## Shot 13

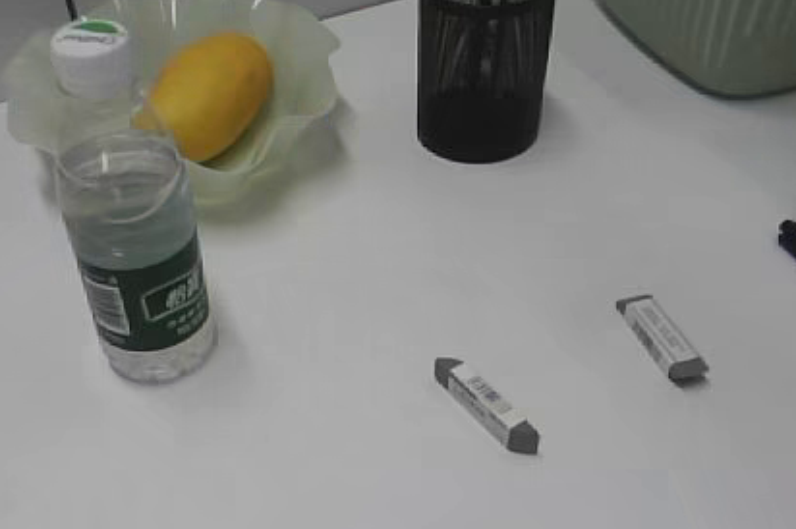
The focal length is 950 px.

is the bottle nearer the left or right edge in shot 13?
left
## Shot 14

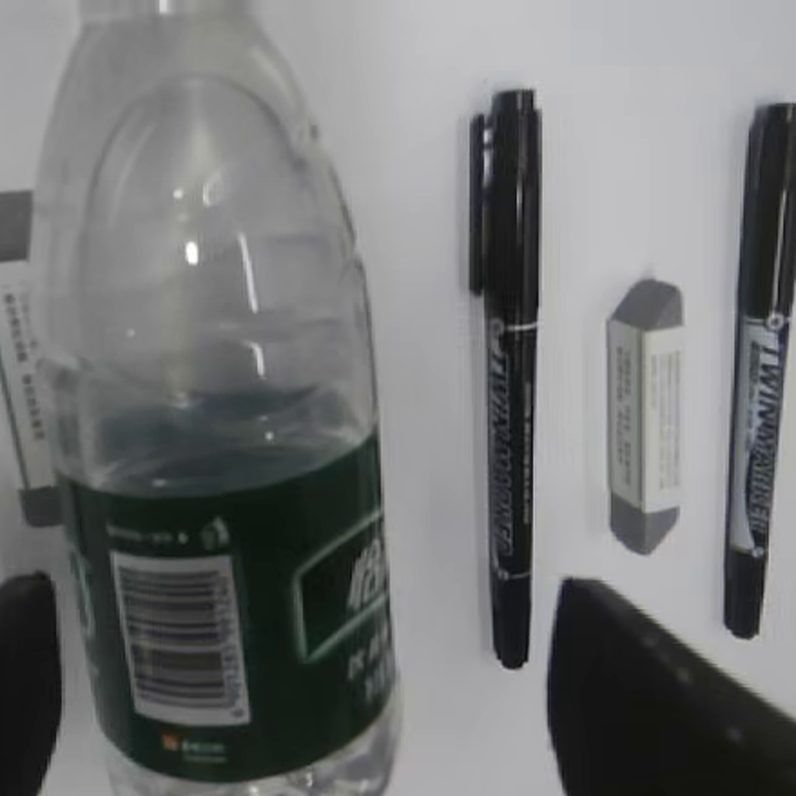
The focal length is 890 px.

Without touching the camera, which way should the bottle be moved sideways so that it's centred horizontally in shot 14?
right
